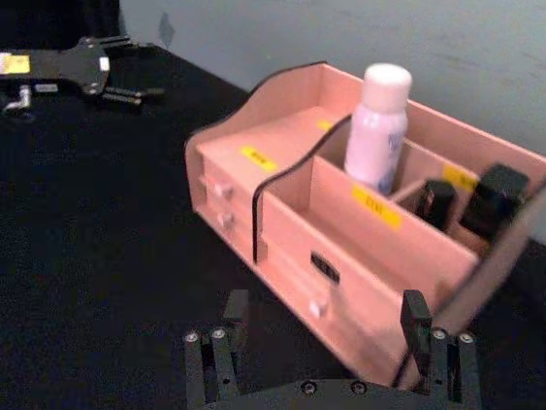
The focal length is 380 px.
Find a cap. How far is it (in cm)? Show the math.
Location: (386, 87)
Opposite edges: (382, 111), (390, 64)
Size in the image = √((390 - 382)² + (111 - 64)²) = 48 px
True size ≈ 3.5 cm
Depth = focal length × true size / size in the image = 380 × 3.5 / 48 = 27.7 cm
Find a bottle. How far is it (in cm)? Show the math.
Location: (380, 118)
Opposite edges: (363, 184), (394, 65)
Size in the image = √((394 - 363)² + (184 - 65)²) = 123 px
True size ≈ 9.6 cm
Depth = focal length × true size / size in the image = 380 × 9.6 / 123 = 29.7 cm
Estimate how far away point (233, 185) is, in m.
0.353
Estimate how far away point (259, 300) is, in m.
0.338
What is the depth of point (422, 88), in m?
0.465
